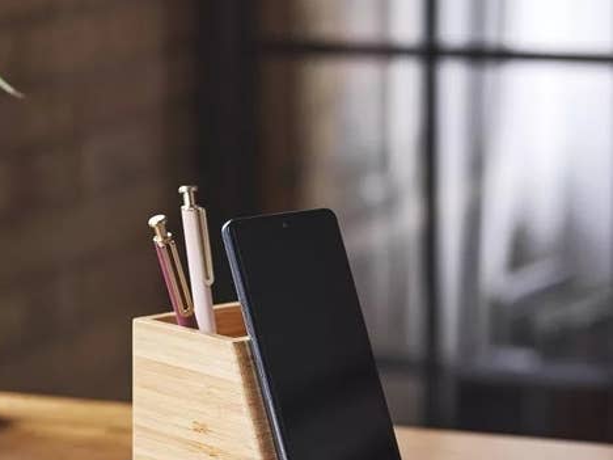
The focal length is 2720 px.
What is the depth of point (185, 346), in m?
1.355
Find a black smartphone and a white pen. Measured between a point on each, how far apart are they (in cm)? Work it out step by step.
Black smartphone: at (316, 366), depth ≈ 134.0 cm
White pen: at (198, 258), depth ≈ 135.8 cm
Gap across the image ≈ 7.8 cm
Depth gap = 135.8 - 134.0 = 1.8 cm
Distance = sqrt(gap across the image^2 + depth gap^2) = sqrt(7.8^2 + 1.8^2) = 8.0 cm
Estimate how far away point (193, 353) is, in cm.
135.2
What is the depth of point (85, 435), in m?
1.680
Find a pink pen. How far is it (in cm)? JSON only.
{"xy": [172, 270], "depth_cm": 136.8}
